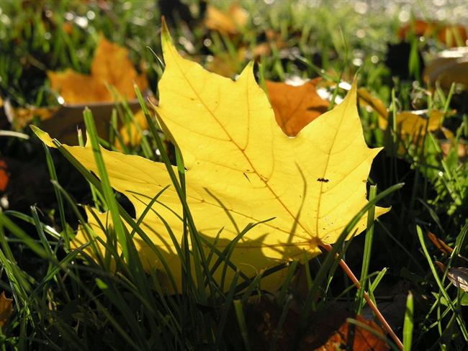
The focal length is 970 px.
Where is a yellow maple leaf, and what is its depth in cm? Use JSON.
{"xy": [240, 171], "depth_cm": 32.8}
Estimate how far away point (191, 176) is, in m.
0.33
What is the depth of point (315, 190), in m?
0.33
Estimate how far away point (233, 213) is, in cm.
33.8
